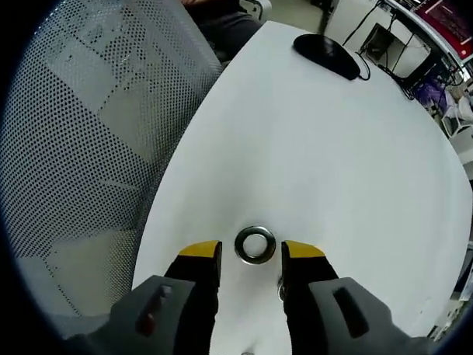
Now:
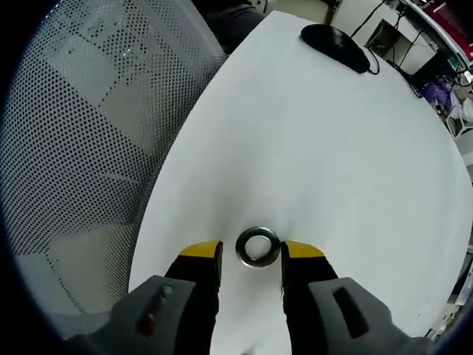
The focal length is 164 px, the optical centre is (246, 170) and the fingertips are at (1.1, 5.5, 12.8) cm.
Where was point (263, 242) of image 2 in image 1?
[260, 240]
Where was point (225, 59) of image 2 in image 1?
[222, 70]
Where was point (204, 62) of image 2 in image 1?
[202, 73]
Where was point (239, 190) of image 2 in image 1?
[237, 194]
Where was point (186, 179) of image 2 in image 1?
[186, 185]
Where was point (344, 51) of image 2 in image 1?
[335, 59]
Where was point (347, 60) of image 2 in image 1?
[338, 68]
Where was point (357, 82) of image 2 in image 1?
[349, 89]
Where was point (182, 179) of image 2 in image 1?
[183, 185]
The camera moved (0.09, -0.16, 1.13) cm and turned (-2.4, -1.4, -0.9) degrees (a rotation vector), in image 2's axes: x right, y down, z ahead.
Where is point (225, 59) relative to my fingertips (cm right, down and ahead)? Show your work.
Match in image 1: (222, 70)
Lens distortion: too large to triangulate
Depth by eye ≈ 17.6 cm
Right of the camera ≈ -2.7 cm
Down from the camera ≈ -14.3 cm
Offset = (right, down, depth) − fingertips = (-2.7, -14.3, 17.6) − (1.1, 5.5, 12.8) = (-3.8, -19.8, 4.8) cm
Between the fingers? no
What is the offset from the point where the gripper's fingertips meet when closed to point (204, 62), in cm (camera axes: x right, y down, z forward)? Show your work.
Match in image 1: (202, 73)
Lens distortion: too large to triangulate
Depth by eye ≈ 15.6 cm
Right of the camera ≈ -4.8 cm
Down from the camera ≈ -12.5 cm
Offset = (right, down, depth) − fingertips = (-4.8, -12.5, 15.6) − (1.1, 5.5, 12.8) = (-5.9, -18.0, 2.8) cm
Between the fingers? no
